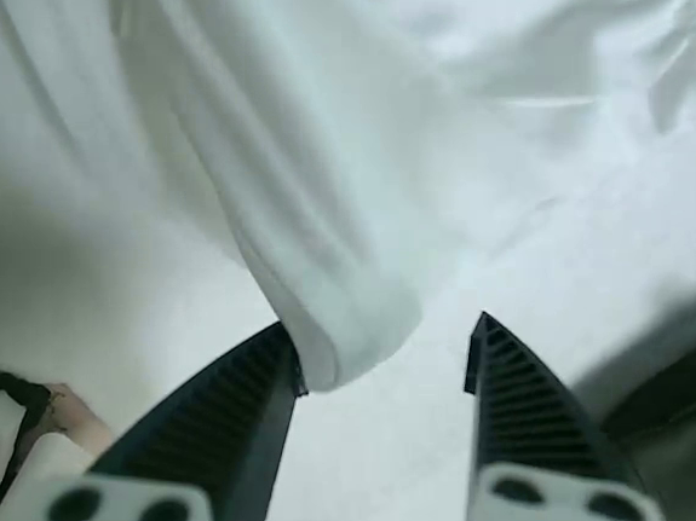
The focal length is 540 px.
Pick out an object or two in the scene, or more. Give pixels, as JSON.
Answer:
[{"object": "sleeve cuff", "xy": [354, 323]}]

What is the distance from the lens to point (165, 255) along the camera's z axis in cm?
16.1

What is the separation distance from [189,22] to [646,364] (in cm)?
19.4

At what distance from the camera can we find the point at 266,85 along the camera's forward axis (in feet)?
0.48

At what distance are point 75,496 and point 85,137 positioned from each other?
10.4 centimetres

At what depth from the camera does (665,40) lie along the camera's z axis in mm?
172

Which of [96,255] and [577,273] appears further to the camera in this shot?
[577,273]

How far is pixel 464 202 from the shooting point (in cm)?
17.4

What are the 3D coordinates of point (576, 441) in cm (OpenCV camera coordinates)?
(3.6, 2.9, 8.7)

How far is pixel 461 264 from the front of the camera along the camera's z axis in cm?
17.9

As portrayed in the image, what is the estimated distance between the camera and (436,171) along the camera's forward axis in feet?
0.56

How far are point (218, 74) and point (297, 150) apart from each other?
0.096ft

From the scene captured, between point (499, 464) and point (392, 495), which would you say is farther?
point (392, 495)

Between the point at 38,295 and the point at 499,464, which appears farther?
the point at 38,295

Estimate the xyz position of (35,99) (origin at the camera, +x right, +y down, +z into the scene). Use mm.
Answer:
(-82, -42, 144)

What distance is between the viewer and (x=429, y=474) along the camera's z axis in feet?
0.66

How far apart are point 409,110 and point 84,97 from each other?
0.09 m

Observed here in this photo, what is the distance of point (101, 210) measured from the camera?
6.07 inches
